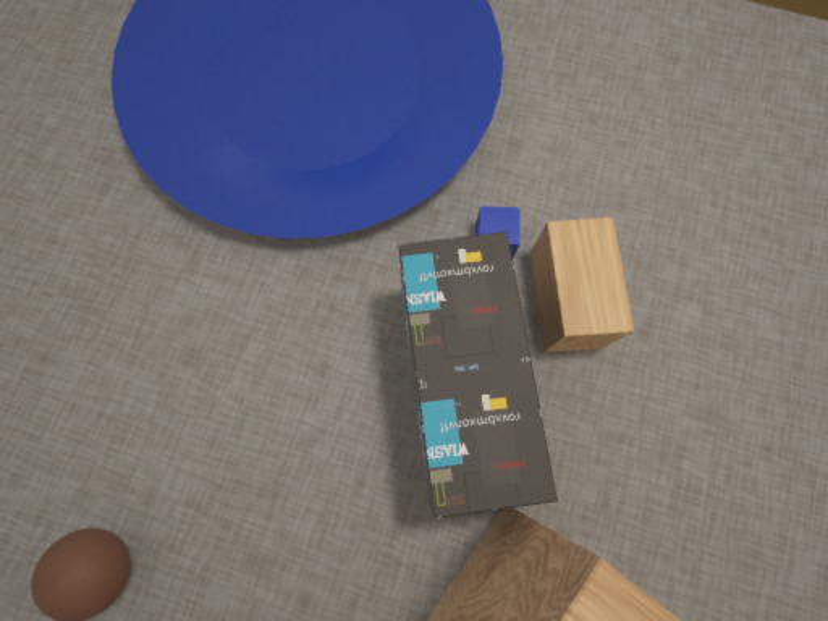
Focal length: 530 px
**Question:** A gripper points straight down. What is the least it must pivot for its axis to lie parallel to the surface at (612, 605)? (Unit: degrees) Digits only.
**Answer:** 90

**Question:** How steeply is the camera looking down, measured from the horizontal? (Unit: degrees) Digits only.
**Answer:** 75

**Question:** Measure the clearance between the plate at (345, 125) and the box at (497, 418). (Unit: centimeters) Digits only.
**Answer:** 3.9

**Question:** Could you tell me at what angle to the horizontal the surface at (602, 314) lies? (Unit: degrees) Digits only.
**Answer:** 0

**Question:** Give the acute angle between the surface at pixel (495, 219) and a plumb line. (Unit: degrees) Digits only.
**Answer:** 90

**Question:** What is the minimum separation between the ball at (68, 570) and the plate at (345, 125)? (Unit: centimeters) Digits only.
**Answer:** 17.7

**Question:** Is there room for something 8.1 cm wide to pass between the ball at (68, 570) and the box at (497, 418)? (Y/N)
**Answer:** Y

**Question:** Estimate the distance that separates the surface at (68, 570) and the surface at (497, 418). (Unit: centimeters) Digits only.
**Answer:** 21.4

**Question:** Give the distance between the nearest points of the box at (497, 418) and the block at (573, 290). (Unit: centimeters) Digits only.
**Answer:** 2.7

